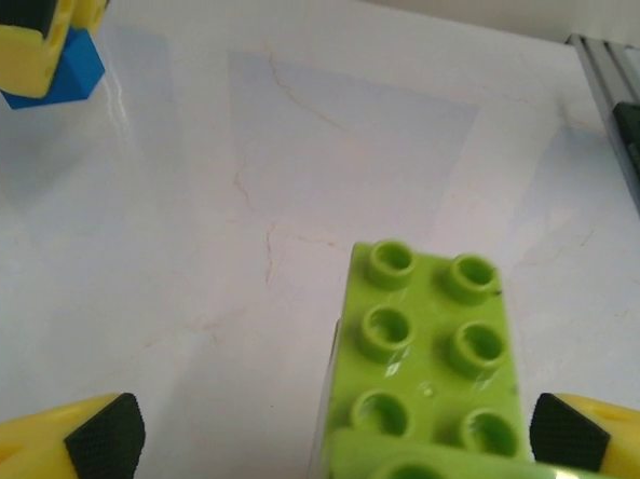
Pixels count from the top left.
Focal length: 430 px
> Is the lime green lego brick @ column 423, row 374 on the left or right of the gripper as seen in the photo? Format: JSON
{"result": "right"}
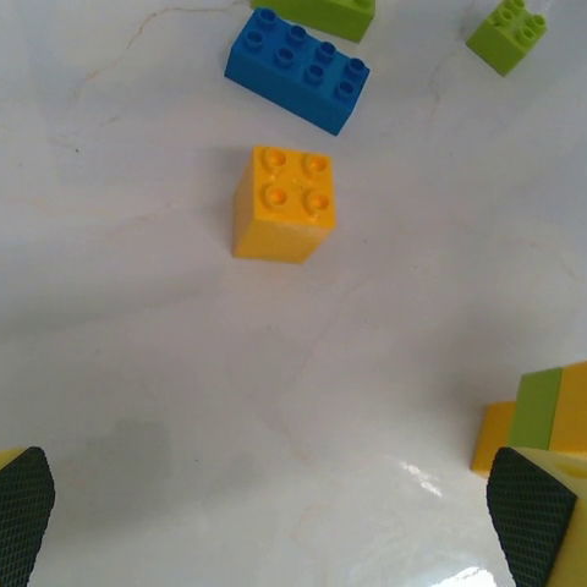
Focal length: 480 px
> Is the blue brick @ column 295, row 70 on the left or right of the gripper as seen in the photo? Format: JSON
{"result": "right"}
